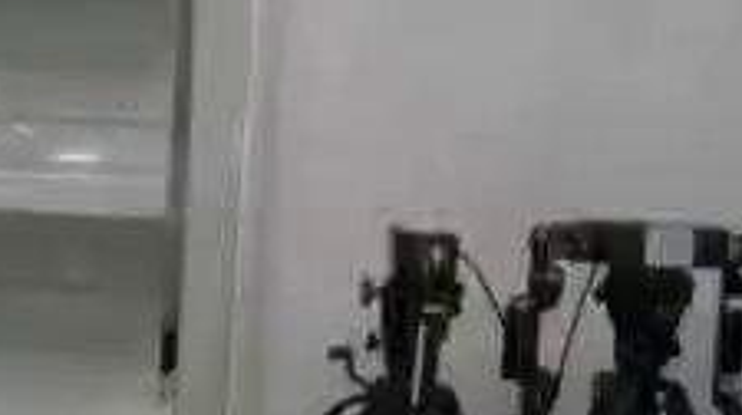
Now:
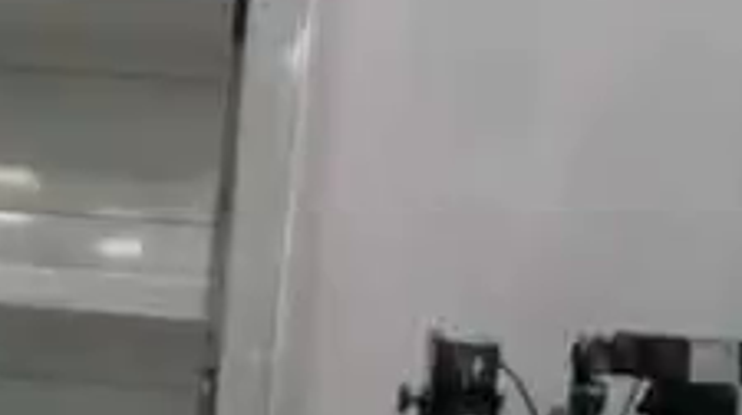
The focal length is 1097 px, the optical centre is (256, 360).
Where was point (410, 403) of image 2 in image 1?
[373, 295]
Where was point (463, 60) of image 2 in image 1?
out of view
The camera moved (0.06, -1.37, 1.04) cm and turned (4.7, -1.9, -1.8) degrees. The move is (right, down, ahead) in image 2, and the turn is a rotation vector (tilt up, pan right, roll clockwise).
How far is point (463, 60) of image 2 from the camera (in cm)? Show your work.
In image 1: out of view, so can't triangulate
Depth by eye: about 158.9 cm
